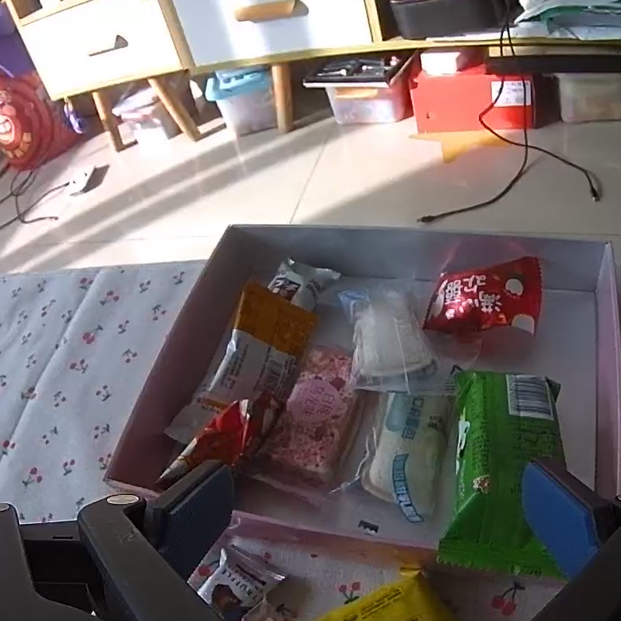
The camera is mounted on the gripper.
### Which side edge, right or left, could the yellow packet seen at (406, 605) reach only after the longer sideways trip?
Left.

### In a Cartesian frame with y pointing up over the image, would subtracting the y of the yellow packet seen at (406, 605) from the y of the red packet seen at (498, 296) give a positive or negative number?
Positive.

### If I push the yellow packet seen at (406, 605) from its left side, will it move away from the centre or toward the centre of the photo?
Away from the centre.

